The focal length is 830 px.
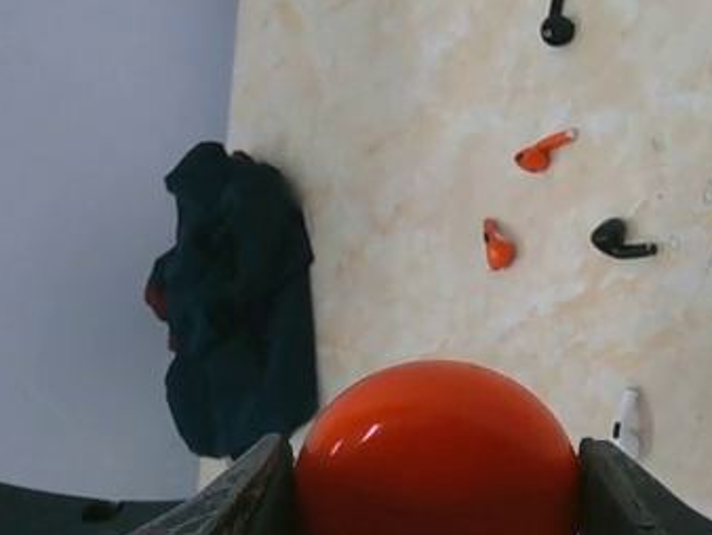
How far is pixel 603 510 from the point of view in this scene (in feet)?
0.369

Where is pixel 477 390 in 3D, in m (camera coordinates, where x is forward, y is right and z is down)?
(0.130, 0.019, 0.020)

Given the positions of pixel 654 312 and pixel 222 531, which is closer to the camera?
pixel 222 531

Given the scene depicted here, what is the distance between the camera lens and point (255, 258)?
0.588 m

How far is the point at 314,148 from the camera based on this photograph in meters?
0.628

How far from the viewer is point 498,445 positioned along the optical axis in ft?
0.409

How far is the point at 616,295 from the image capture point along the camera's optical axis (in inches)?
14.15

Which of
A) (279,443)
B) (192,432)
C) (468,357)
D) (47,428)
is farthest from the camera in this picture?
(47,428)

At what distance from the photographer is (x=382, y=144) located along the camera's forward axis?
0.549m

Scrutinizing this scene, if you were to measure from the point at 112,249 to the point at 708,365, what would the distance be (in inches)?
22.95

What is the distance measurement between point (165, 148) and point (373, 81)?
0.999ft

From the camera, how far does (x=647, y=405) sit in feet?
1.097

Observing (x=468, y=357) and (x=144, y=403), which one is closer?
(x=468, y=357)

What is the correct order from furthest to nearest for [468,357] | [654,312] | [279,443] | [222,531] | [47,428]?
[47,428] > [468,357] > [654,312] > [279,443] > [222,531]

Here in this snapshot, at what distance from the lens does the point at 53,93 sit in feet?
2.512

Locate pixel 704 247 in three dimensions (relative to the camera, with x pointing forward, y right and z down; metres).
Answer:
(0.324, 0.142, -0.009)

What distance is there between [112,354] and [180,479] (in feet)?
0.424

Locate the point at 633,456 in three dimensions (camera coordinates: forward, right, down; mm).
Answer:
(330, 116, 79)

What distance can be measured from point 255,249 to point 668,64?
320mm

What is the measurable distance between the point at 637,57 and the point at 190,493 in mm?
581

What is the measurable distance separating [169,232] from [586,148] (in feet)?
1.634

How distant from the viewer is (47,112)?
0.762m

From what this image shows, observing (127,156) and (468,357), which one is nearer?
(468,357)
